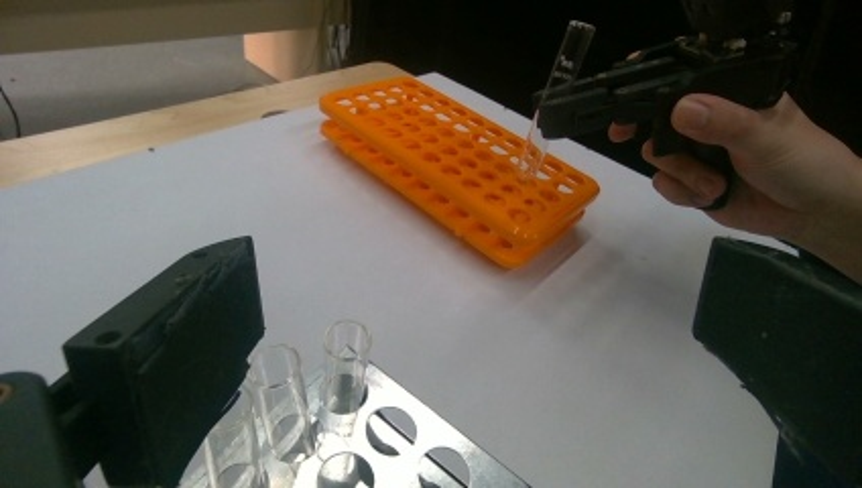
[request] Would a gripper starting at the right edge of the image have more or less risk of hitting the test tube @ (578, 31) than one at the left edge?
[reply] more
[request] Sweeping your eyes across from the right edge, would the test tube be seen before or after the midpoint?
[reply] before
